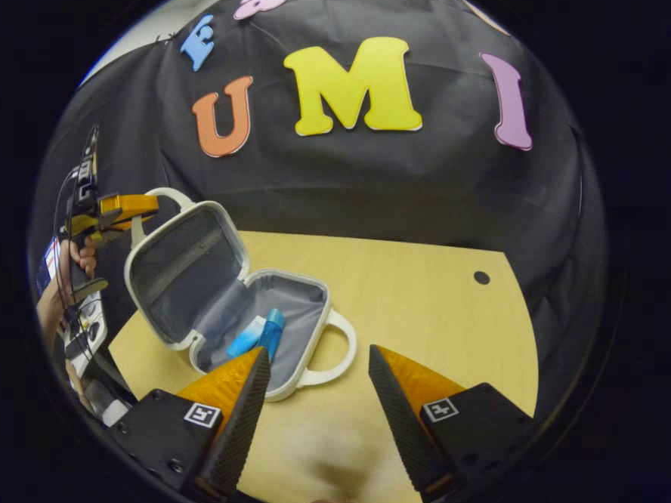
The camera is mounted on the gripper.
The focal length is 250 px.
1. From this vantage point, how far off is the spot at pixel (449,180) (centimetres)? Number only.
63.3
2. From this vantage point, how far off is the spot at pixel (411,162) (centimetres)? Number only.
63.2
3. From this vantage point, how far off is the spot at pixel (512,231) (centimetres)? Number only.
64.6
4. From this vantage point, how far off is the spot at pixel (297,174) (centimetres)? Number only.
72.4
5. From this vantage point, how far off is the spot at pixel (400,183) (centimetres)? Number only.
67.2
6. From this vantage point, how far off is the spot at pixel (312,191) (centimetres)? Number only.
74.2
